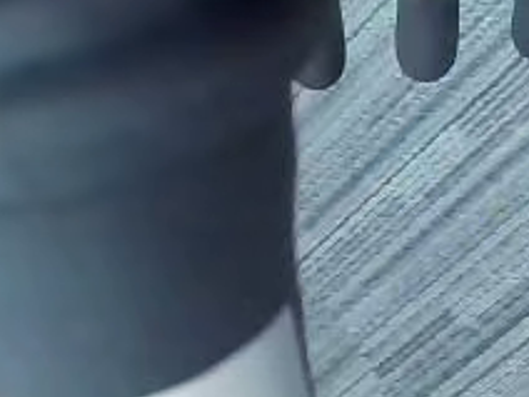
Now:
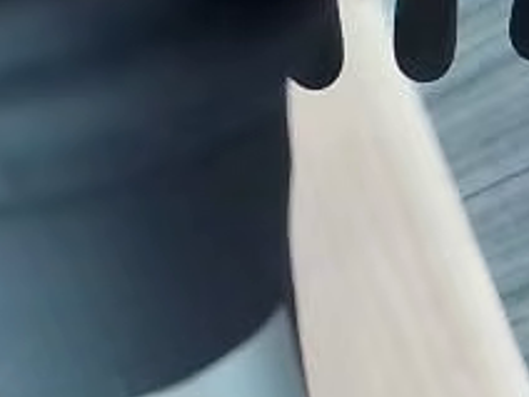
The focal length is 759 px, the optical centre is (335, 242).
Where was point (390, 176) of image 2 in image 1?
hidden
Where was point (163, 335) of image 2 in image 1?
on the gripper
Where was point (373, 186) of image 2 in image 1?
hidden
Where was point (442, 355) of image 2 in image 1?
out of view
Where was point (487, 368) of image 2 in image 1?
out of view
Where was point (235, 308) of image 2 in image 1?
on the gripper
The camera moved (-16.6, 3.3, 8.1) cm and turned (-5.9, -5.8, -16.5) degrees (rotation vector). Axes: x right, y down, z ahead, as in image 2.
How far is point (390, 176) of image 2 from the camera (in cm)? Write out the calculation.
Same point in image 1: hidden, so can't triangulate
Estimated depth ≈ 63.5 cm
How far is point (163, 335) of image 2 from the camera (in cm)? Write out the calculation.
Same point in image 1: it moves with the camera, so can't triangulate
Estimated depth ≈ 5.6 cm
